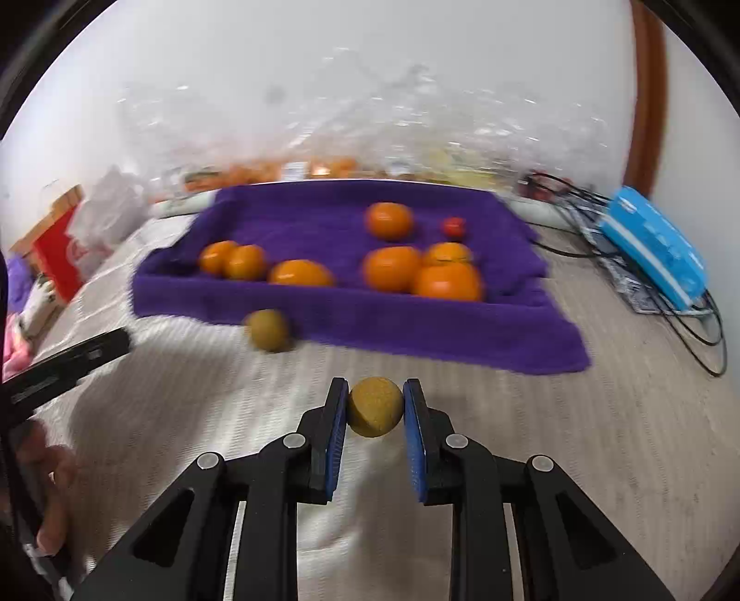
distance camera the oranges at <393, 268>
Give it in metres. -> Approximately 0.190 m.
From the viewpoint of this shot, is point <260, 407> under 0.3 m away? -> Yes.
